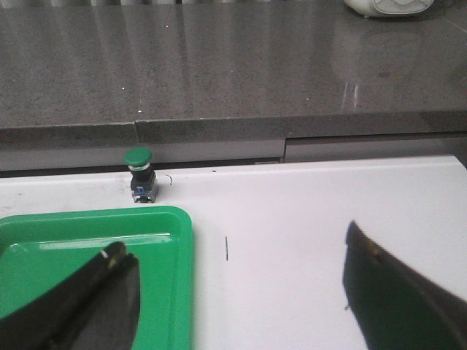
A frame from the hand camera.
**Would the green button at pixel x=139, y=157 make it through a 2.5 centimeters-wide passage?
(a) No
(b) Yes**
(a) No

